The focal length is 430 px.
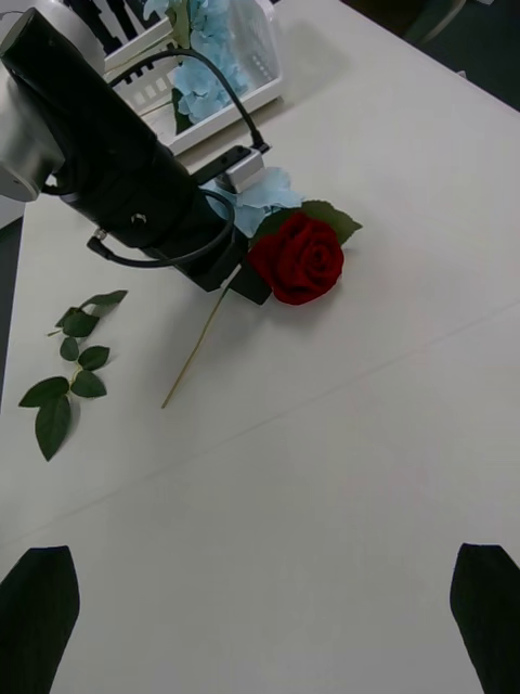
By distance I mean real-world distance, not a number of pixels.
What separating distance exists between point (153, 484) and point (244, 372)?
0.140 m

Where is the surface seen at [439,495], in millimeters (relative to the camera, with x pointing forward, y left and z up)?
(310, -135, -107)

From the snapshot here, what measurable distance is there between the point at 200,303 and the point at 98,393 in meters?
0.161

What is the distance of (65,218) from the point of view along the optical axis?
76.5 centimetres

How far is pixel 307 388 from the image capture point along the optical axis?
0.397m

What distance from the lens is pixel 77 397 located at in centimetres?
51.2

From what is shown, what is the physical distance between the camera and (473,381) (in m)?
0.341

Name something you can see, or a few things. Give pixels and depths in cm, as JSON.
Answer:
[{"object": "blue flower", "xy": [267, 197], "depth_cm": 40.9}, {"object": "red flower", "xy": [301, 257], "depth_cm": 40.2}]

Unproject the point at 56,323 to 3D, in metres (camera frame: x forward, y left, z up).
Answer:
(0.577, 0.269, 0.034)

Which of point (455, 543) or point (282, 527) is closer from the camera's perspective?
point (455, 543)

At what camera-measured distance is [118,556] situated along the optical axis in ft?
1.264

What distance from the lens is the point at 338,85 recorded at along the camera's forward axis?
63.6 centimetres

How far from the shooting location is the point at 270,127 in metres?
0.649

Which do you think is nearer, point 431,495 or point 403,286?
point 431,495

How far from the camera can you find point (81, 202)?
321 mm

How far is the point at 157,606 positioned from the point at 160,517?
71mm

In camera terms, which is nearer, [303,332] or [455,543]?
[455,543]

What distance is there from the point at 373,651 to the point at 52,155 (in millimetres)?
397
